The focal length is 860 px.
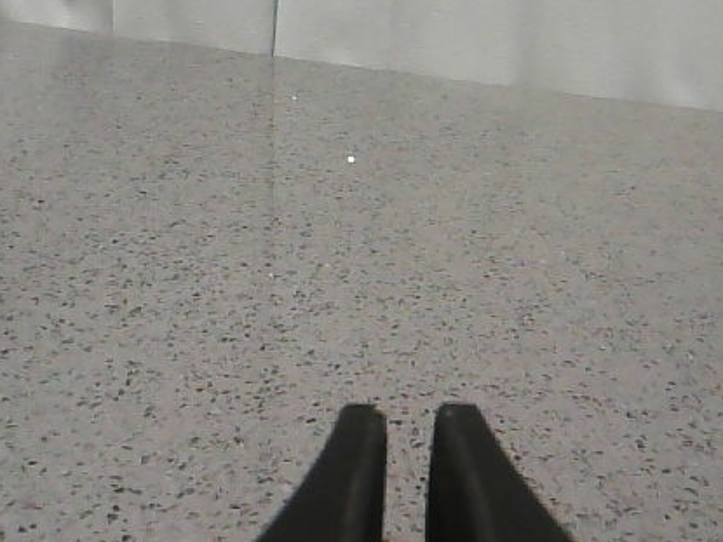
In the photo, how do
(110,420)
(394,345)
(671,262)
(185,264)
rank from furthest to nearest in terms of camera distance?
(671,262) → (185,264) → (394,345) → (110,420)

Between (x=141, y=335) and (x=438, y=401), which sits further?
(x=141, y=335)

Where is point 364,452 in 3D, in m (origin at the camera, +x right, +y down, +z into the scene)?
(0.000, 0.020, 0.098)

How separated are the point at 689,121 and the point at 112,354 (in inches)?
17.40

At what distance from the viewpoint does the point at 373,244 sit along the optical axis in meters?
0.368

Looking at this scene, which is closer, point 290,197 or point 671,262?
point 671,262

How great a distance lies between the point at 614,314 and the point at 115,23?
47.2cm

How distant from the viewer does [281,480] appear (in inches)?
9.27

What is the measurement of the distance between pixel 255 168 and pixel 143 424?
20.8cm

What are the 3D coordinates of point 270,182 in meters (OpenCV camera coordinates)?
(-0.044, -0.044, 0.422)

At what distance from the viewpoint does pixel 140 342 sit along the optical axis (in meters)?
0.288

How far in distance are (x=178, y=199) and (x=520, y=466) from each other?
214 millimetres

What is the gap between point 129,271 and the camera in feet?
1.087

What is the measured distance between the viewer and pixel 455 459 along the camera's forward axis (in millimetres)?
97

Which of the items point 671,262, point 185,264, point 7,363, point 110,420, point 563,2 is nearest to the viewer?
point 110,420

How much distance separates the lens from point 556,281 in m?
0.349

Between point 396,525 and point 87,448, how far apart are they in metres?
0.086

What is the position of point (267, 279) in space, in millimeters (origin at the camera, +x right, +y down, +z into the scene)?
(-36, 3, 332)

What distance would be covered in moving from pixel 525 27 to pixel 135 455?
46.6 centimetres

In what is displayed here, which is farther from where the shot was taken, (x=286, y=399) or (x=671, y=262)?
(x=671, y=262)

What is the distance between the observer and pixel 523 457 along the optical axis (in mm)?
250

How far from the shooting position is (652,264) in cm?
37.1

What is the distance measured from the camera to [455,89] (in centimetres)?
59.6
